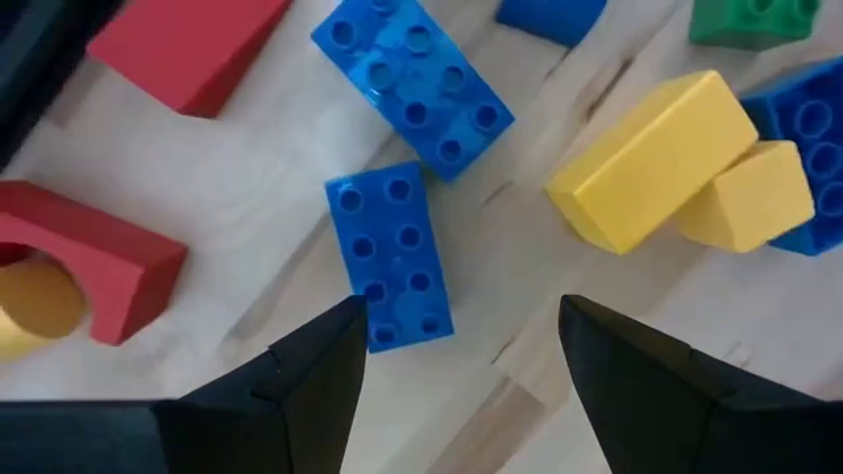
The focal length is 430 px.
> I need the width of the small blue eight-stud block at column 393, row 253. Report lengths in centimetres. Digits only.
3.2
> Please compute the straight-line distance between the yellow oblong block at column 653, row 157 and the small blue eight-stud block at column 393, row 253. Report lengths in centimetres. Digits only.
9.2
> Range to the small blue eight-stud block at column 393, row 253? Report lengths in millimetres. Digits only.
146
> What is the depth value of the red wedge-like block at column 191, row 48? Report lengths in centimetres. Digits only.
12.8
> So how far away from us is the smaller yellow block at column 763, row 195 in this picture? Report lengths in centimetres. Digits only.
14.5
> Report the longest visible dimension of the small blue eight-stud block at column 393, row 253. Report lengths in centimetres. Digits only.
6.4
